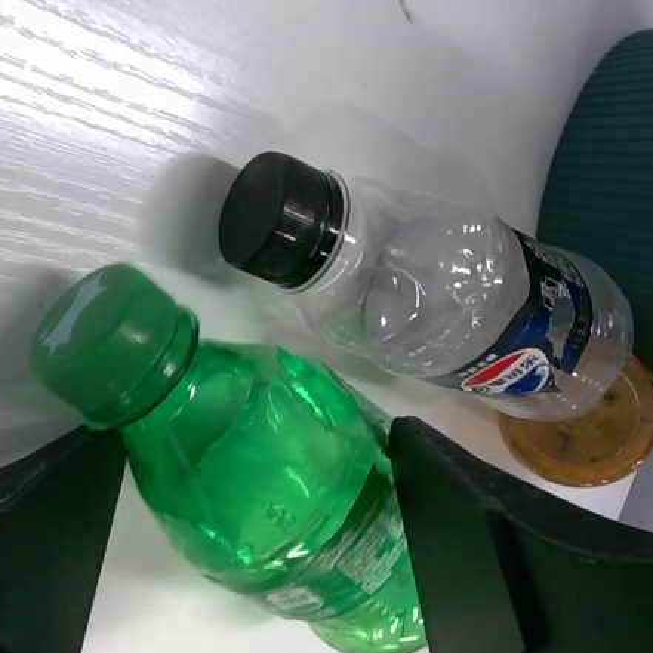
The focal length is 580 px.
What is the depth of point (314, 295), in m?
0.147
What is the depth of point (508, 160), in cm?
23.3
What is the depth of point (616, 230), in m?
0.238
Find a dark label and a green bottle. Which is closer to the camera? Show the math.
Dark label: pixel (557, 304), depth ≈ 16.5 cm
Green bottle: pixel (273, 490), depth ≈ 11.9 cm
Compare the depths: 11.9 < 16.5
Closer: green bottle
